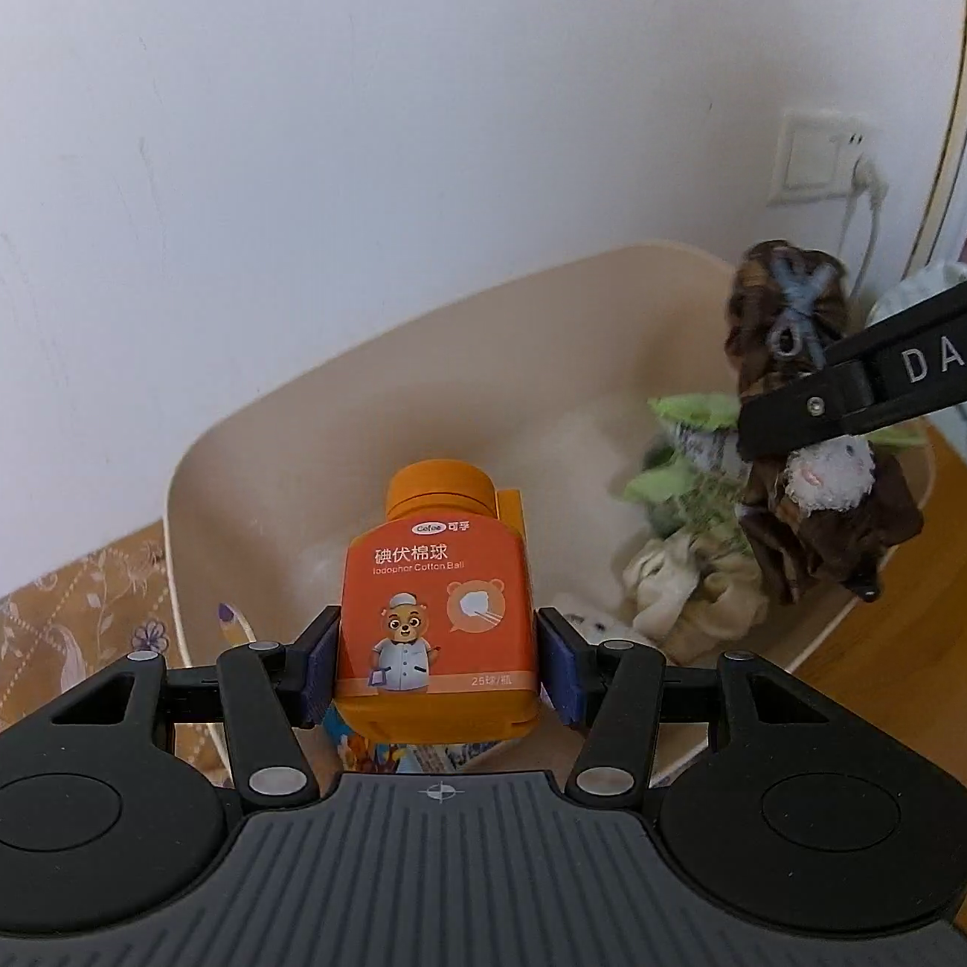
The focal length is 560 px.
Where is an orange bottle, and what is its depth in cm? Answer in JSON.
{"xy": [437, 622], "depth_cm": 11.9}
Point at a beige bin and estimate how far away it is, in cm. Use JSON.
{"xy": [532, 377], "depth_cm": 27.6}
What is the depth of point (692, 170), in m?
0.282
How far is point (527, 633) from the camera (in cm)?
11.7
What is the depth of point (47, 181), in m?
0.146
